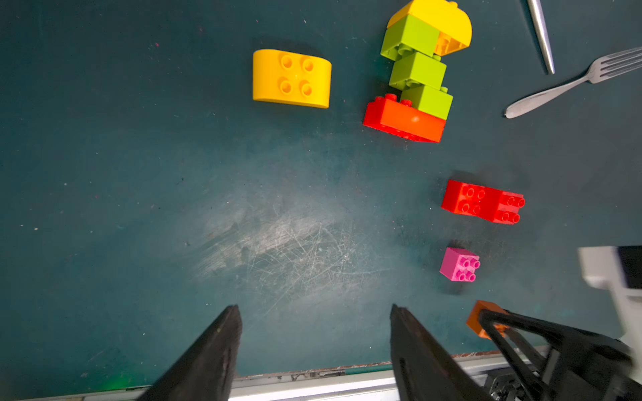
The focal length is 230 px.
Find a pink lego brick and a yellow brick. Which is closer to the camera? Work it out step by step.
Pink lego brick: at (460, 263), depth ~ 26.4 cm
Yellow brick: at (291, 77), depth ~ 16.8 cm
Depths: 16.8 < 26.4
Closer: yellow brick
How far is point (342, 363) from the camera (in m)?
0.272
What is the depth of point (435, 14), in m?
0.175
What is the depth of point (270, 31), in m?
0.175
